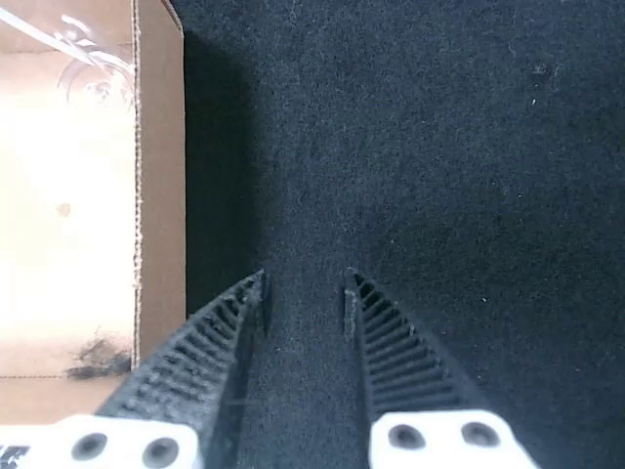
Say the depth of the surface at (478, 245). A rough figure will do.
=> 20 cm, roughly.
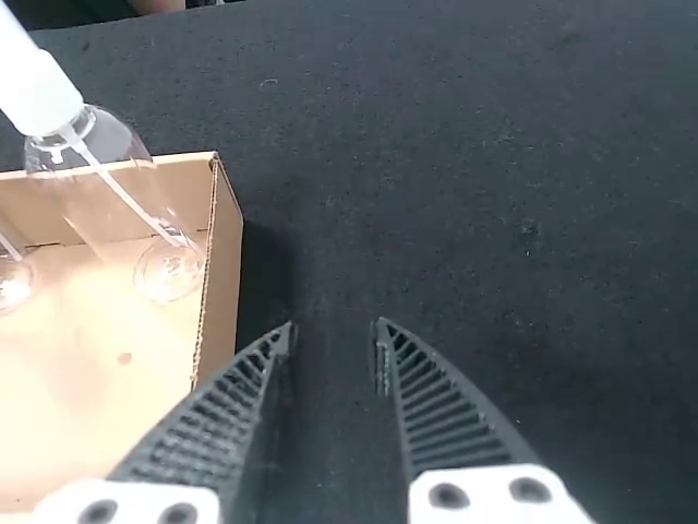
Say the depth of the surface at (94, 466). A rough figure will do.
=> 23 cm, roughly.
